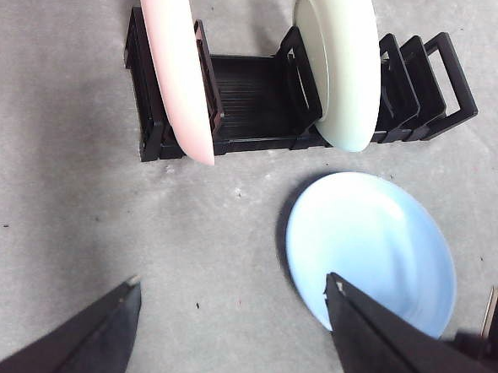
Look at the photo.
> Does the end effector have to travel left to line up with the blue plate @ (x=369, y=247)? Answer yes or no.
no
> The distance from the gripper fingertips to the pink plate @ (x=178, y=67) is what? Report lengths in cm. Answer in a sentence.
From the end effector fingertips to the pink plate @ (x=178, y=67) it is 16.8 centimetres.
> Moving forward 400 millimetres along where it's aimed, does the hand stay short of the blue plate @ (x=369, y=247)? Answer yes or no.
no
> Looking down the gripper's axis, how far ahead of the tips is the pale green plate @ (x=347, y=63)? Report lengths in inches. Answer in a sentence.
The pale green plate @ (x=347, y=63) lies ahead of the gripper tips, along the gripper axis, by 8.5 inches.
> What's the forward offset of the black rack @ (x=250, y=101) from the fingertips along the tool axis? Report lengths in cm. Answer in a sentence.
The black rack @ (x=250, y=101) lies ahead of the gripper tips, along the gripper axis, by 35.0 centimetres.
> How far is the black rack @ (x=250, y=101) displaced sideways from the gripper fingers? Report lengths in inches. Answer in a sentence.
Measured left/right from the fingertips, the black rack @ (x=250, y=101) sits 0.7 inches to the right.
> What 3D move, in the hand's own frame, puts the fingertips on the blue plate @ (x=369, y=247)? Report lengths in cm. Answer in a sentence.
The TCP reaches the blue plate @ (x=369, y=247) after a tool-frame translation of 15.8 centimetres to the right, 14.6 centimetres down and 29.7 centimetres forward.
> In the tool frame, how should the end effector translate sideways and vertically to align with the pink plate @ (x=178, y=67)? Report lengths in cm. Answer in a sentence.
The in-plane displacement from the gripper axis to the pink plate @ (x=178, y=67) amounts to 3.6 centimetres to the left and 6.2 centimetres up.
